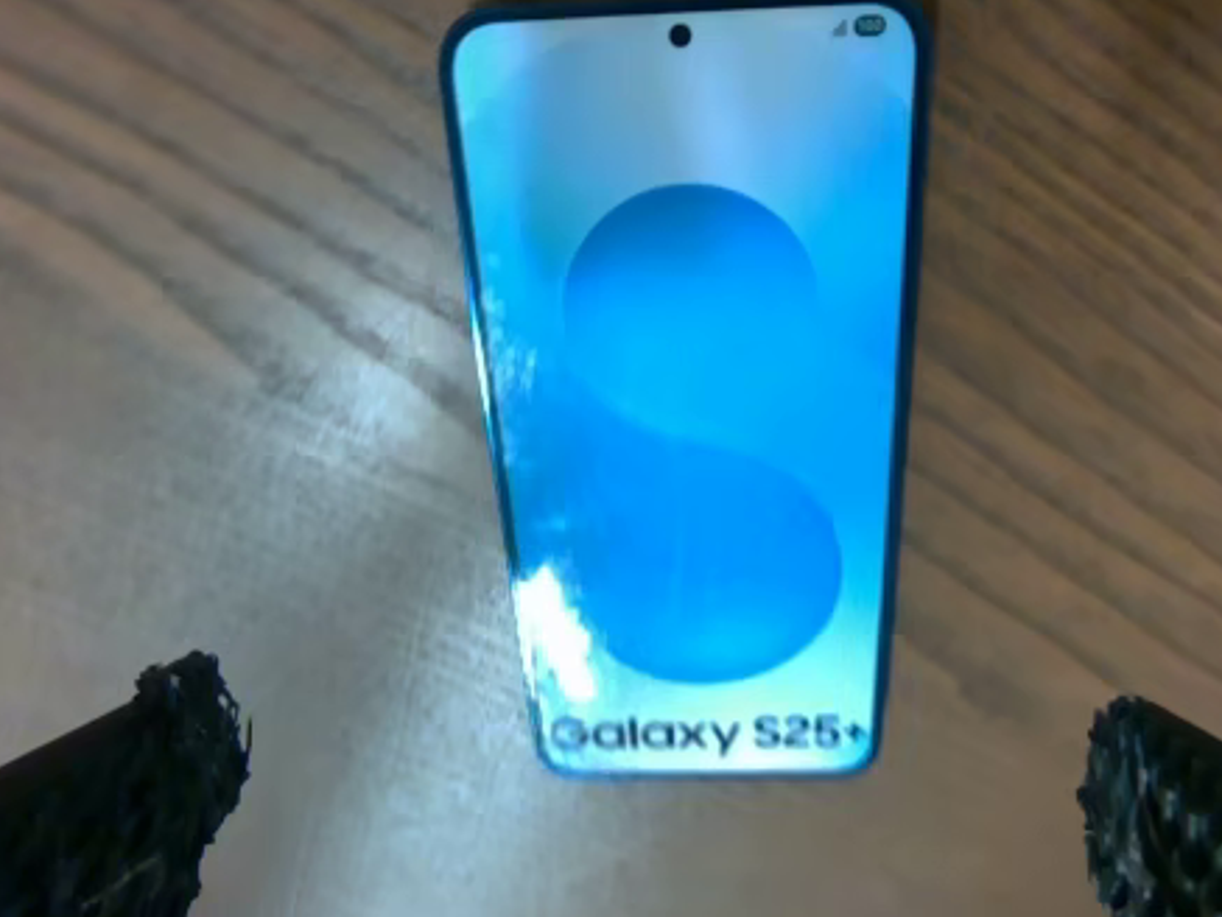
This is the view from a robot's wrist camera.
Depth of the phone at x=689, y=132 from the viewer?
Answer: I'd say 145 millimetres.
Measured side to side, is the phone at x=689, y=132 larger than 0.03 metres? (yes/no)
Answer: yes
